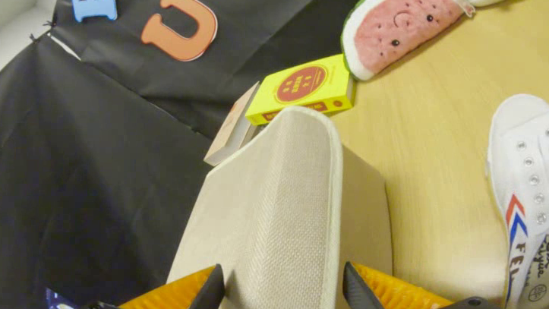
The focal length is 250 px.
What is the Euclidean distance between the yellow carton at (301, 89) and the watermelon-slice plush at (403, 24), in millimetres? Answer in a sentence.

Measured point to point, the yellow carton at (301, 89) and the watermelon-slice plush at (403, 24) are 275 millimetres apart.

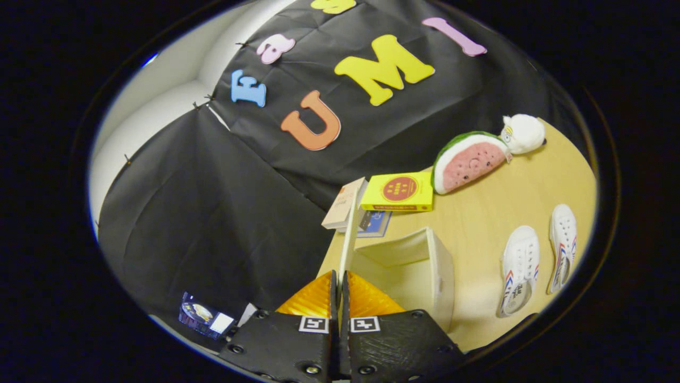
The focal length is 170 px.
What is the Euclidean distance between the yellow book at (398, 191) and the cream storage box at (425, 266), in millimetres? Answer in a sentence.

Measured point to point, the yellow book at (398, 191) and the cream storage box at (425, 266) are 322 millimetres apart.

